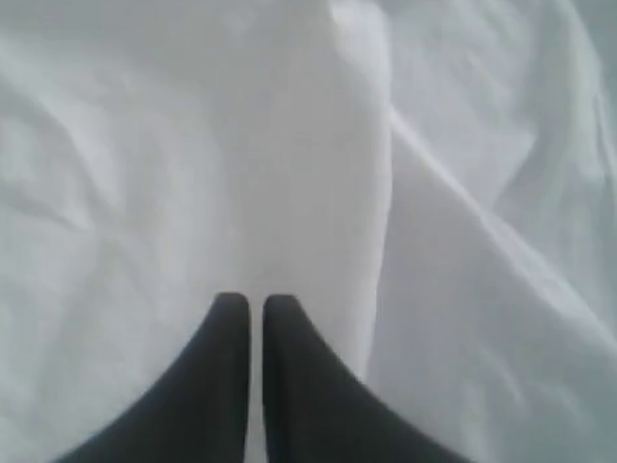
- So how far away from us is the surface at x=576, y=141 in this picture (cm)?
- approx. 30.1 cm
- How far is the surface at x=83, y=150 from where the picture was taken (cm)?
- approx. 22.8 cm
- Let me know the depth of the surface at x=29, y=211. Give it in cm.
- approx. 21.9 cm
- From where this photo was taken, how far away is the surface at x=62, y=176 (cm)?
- approx. 22.4 cm
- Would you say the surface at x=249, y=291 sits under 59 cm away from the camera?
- yes
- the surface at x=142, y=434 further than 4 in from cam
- no
